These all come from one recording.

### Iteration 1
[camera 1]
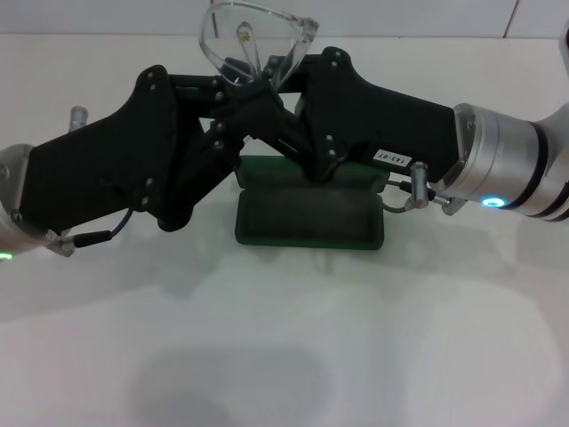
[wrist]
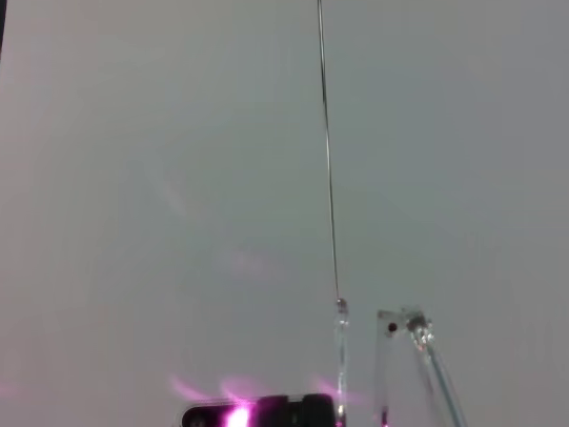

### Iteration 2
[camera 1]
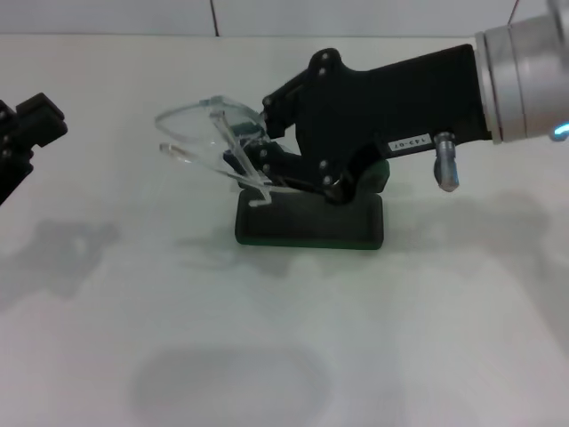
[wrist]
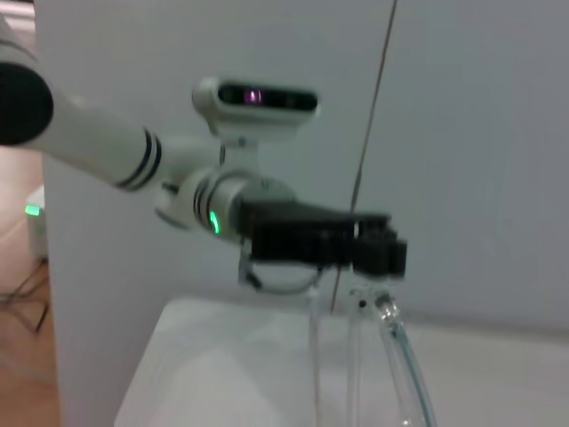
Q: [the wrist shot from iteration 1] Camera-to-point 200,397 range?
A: approx. 67.5 centimetres
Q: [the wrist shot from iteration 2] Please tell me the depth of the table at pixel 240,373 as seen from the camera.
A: approx. 61.5 centimetres
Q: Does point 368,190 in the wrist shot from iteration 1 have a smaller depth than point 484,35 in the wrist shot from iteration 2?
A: no
